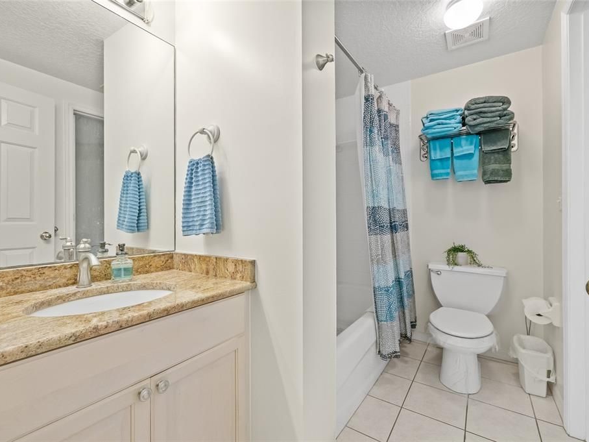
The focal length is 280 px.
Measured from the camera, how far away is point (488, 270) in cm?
201

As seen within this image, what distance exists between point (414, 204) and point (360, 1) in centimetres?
156

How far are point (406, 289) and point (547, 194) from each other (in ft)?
3.58

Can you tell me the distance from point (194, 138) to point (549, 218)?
7.12 ft

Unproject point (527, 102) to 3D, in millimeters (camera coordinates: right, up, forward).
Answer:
(1674, 850, 2031)

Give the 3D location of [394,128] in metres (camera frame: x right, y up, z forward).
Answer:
(0.76, 0.71, 2.17)

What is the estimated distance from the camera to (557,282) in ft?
5.18

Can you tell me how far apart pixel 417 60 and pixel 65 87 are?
7.29 feet

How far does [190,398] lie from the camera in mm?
926

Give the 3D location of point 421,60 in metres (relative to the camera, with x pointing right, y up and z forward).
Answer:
(0.97, 1.22, 2.16)

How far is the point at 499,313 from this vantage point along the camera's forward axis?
7.03 feet

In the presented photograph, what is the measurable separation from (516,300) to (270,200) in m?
2.10

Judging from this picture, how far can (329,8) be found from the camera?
1.22m

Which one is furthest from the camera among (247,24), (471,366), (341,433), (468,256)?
(468,256)

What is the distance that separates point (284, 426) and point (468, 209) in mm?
2026

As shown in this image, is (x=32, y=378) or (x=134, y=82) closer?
(x=32, y=378)

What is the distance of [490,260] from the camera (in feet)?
7.10

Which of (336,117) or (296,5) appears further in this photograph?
(336,117)

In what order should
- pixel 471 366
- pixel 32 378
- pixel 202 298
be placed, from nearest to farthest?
pixel 32 378 < pixel 202 298 < pixel 471 366

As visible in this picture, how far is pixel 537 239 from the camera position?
6.60ft

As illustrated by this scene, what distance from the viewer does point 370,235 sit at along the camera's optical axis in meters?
1.75

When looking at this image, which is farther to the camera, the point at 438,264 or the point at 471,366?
the point at 438,264

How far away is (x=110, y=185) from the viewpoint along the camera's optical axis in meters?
1.28
